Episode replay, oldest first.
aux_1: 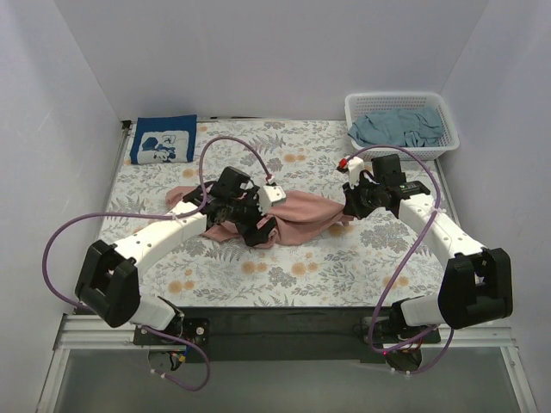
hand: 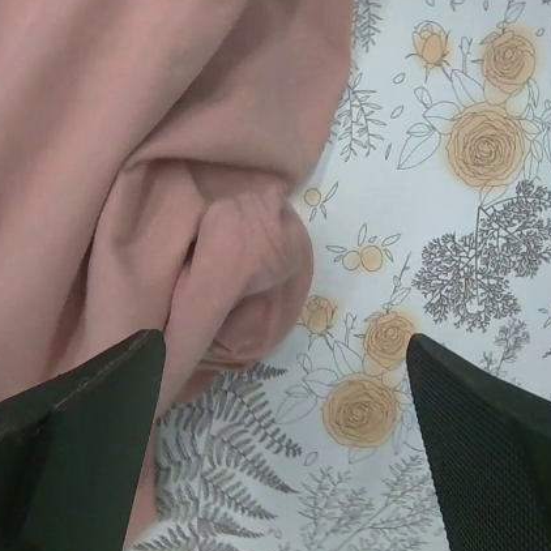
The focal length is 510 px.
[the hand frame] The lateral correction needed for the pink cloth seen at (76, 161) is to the left.
